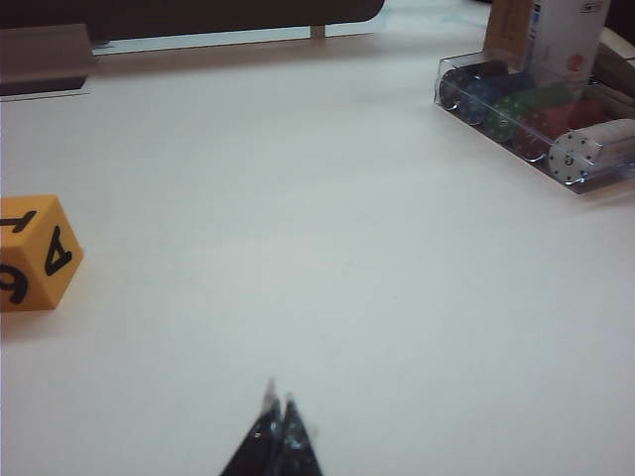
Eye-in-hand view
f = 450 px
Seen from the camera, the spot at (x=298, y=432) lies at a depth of 21 centimetres.
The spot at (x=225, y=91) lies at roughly 54 centimetres from the camera.
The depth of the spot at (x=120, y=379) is 23 centimetres.
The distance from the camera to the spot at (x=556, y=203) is 35 centimetres.
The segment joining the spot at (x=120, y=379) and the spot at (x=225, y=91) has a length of 40 centimetres.
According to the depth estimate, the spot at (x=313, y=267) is 30 centimetres from the camera.
